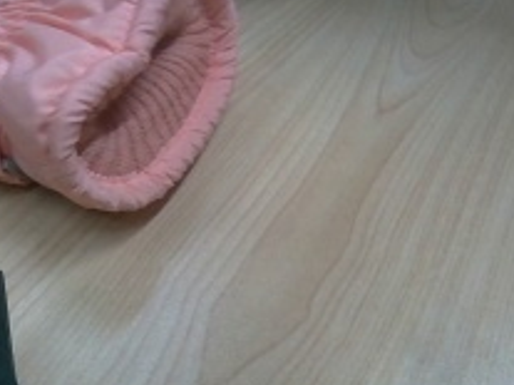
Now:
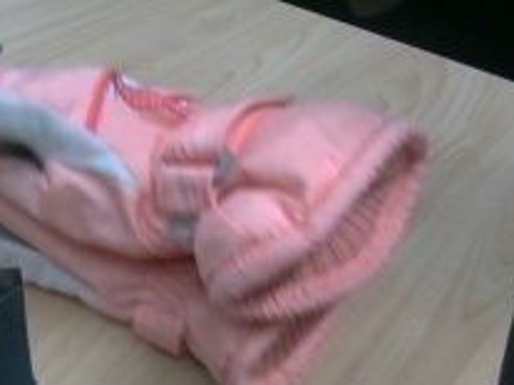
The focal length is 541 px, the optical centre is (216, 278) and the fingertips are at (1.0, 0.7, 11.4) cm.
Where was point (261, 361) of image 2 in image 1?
[114, 160]
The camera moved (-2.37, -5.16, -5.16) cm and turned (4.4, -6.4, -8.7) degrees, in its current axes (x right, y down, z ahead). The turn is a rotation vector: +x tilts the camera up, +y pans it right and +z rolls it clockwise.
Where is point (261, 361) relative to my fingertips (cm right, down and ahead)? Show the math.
Match in image 1: (114, 160)
Lens distortion: small
With the camera's turn undone = (114, 160) rotated by (-4.4, 6.4, 8.7) degrees = (192, 195)
Shift in y = 195 − 361 = -166 px
Pixels from centre = 195 − 278 = -83 px
Depth = (focal length × move down − pixels from centre × move ahead) / shift = (541 × (-5.16) − (-83) × (-5.16)) / (-166) = (-2791.56 − 428.28) / (-166) = -3219.84 / (-166) = 19.4 cm
Right of the camera = (x − centre x) × depth / focal length = (261 − 216) × 19.4 / 541 = 1.6 cm
Down from the camera = (y − centre y) × depth / focal length = (361 − 278) × 19.4 / 541 = 3.0 cm
Offset = (right, down, depth) − fingertips = (1.6, 3.0, 19.4) − (1.0, 0.7, 11.4) = (0.6, 2.3, 8.0) cm
Between the fingers? no
